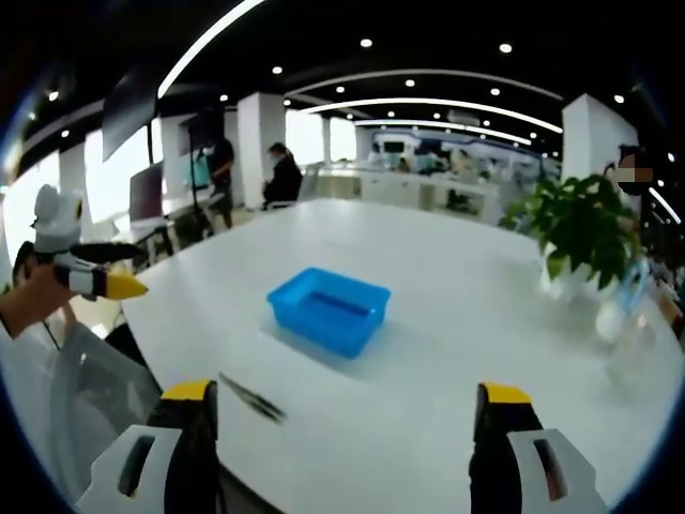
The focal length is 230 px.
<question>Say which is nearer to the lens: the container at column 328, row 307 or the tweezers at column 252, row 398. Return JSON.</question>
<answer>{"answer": "tweezers"}</answer>
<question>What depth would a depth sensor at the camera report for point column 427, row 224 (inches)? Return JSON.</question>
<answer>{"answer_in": 34.1}</answer>
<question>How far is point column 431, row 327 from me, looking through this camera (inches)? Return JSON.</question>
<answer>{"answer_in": 14.2}</answer>
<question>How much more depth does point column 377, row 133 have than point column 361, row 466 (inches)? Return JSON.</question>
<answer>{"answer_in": 206.0}</answer>
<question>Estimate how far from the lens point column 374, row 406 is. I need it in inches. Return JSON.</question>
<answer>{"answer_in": 9.4}</answer>
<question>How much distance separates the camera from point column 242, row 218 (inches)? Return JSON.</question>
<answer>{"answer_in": 138.4}</answer>
